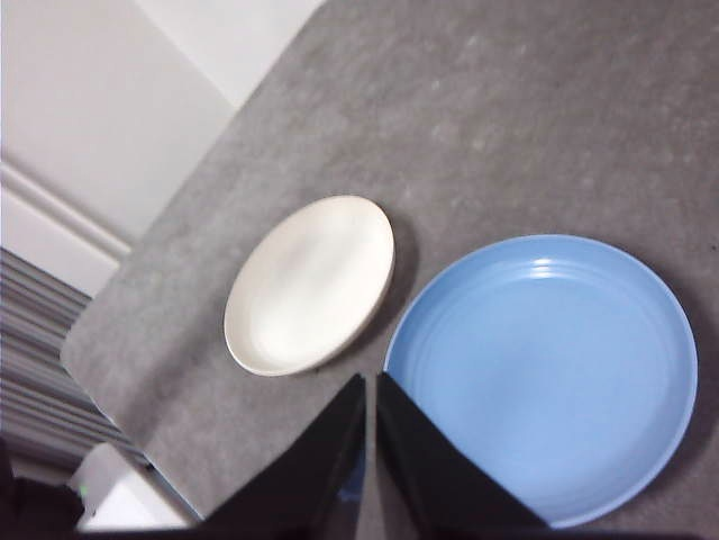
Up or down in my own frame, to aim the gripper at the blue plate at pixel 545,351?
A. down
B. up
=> A. down
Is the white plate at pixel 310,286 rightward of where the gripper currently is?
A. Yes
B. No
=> B. No
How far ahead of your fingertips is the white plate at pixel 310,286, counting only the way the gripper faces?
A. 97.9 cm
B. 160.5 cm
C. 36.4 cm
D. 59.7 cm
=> C. 36.4 cm
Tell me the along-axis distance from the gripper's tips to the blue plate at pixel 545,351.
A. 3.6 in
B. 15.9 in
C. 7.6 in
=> C. 7.6 in
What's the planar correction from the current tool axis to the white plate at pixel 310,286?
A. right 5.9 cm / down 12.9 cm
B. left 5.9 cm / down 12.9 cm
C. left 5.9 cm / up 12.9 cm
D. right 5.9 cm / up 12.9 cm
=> B. left 5.9 cm / down 12.9 cm
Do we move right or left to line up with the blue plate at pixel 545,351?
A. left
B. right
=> B. right
